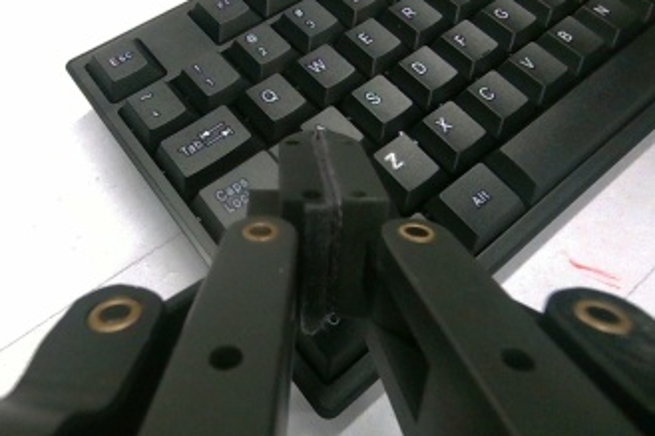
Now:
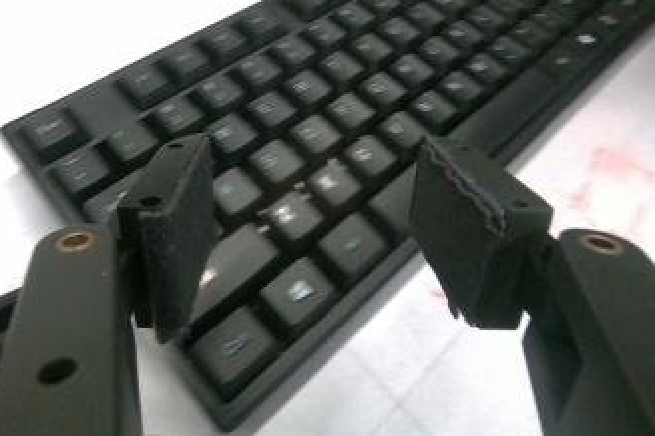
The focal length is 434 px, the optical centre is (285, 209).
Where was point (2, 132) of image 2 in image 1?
[70, 67]
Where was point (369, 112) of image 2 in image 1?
[491, 43]
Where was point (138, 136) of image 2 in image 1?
[219, 69]
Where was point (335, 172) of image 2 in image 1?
[451, 115]
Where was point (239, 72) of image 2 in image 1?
out of view
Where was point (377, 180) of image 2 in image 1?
[504, 125]
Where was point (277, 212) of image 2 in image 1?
[387, 158]
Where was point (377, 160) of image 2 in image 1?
[501, 101]
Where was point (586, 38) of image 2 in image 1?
out of view
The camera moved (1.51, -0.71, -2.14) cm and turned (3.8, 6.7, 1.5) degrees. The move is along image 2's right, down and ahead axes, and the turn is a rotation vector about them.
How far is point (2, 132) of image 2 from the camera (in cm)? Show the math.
Match in image 1: (70, 67)
Lens distortion: small
With the camera's turn undone = (70, 67) rotated by (-3.8, -6.7, -1.5) degrees = (4, 96)
Parallax in y = 96 − 132 = -36 px
Pixels from centre = 96 − 209 = -113 px
Depth = (focal length × move down − pixels from centre × move ahead) / parallax = (434 × (-0.71) − (-113) × (-2.14)) / (-36) = (-308.14 − 241.82) / (-36) = -549.96 / (-36) = 15.3 cm
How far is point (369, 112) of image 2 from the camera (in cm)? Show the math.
Match in image 1: (491, 43)
Lens distortion: small
With the camera's turn undone = (491, 43) rotated by (-3.8, -6.7, -1.5) degrees = (424, 78)
Parallax in x = 424 − 369 = 55 px
Pixels from centre = 424 − 285 = 139 px
Depth = (focal length × move right − pixels from centre × move ahead) / parallax = (434 × 1.51 − 139 × (-2.14)) / 55 = (655.34 − (-297.46)) / 55 = 952.8 / 55 = 17.3 cm
